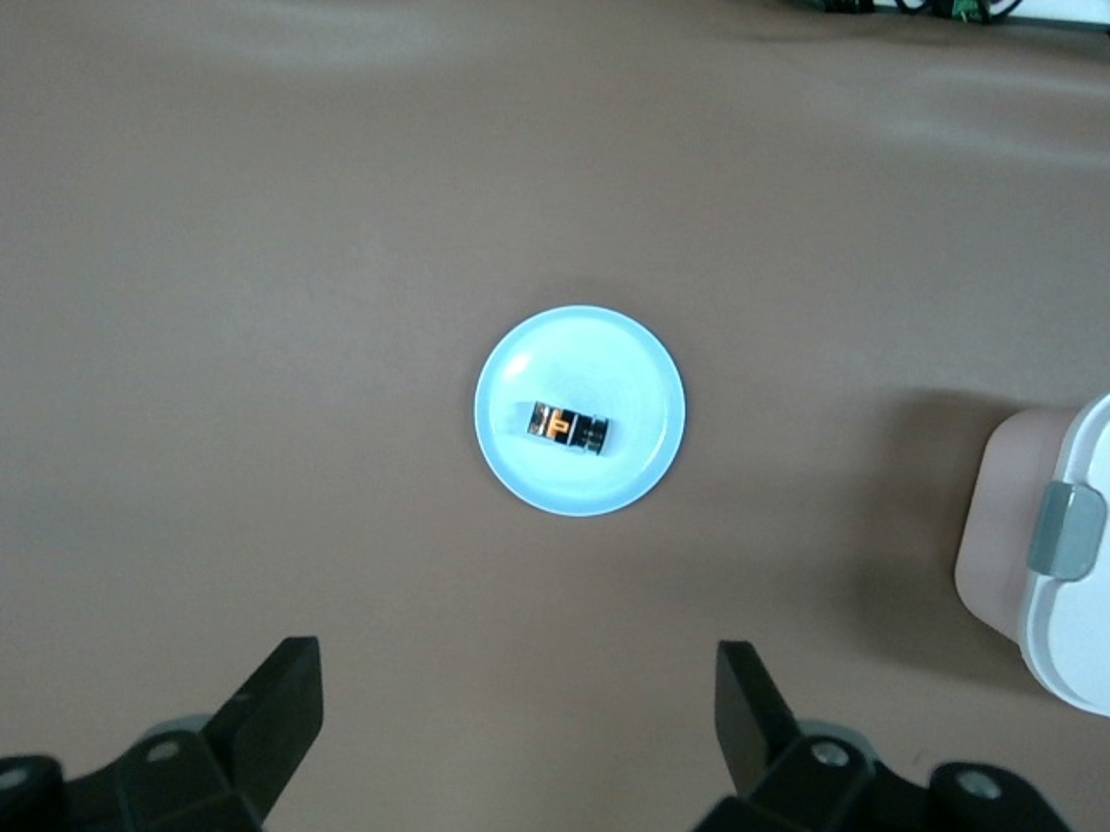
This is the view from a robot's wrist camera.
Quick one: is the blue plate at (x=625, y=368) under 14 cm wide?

nope

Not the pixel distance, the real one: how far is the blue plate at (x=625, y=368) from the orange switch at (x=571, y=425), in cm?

7.7

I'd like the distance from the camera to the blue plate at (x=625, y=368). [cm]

60.6

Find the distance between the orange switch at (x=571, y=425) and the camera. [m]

0.576

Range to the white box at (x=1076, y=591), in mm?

456

